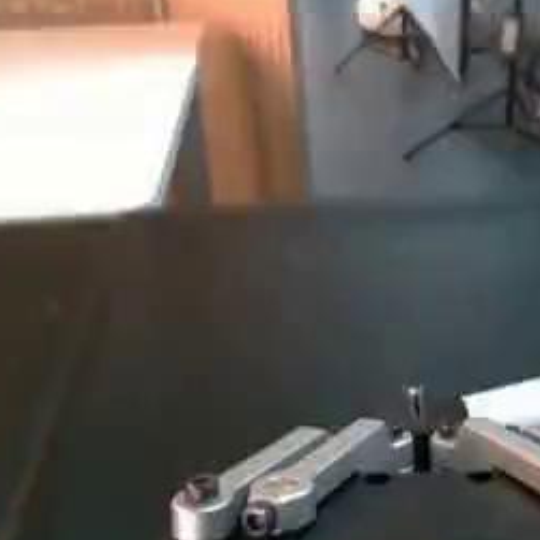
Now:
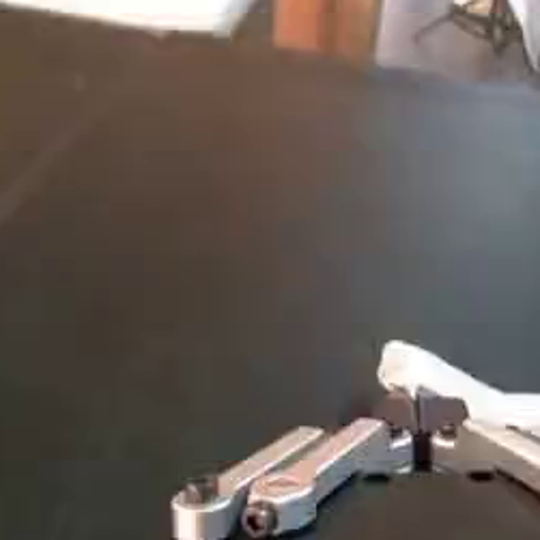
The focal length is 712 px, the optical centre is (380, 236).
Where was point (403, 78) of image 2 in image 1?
[349, 210]
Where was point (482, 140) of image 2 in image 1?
[438, 266]
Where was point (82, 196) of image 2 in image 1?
[91, 444]
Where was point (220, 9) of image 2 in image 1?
[158, 175]
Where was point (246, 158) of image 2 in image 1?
[229, 352]
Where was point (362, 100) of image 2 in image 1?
[318, 247]
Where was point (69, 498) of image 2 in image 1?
out of view
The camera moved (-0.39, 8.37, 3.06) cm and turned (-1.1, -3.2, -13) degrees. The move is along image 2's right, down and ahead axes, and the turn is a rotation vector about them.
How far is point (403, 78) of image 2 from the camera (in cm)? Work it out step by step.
Match in image 1: (349, 210)
Lens distortion: small
Without the rotation = (349, 210) rotated by (1.1, 3.2, 13) degrees = (397, 195)
Shift in y = 195 − 78 = 117 px
Pixels from centre = 195 − 236 = -41 px
Depth = (focal length × move down − pixels from centre × move ahead) / shift = (712 × 8.37 − (-41) × 3.06) / 117 = (5959.44 − (-125.46)) / 117 = 6084.9 / 117 = 52.0 cm
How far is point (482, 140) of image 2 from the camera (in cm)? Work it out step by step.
Match in image 1: (438, 266)
Lens distortion: small
Without the rotation = (438, 266) rotated by (1.1, 3.2, 13) degrees = (471, 269)
Shift in y = 269 − 140 = 129 px
Pixels from centre = 269 − 236 = 33 px
Depth = (focal length × move down − pixels from centre × move ahead) / shift = (712 × 8.37 − 33 × 3.06) / 129 = (5959.44 − 100.98) / 129 = 5858.46 / 129 = 45.4 cm
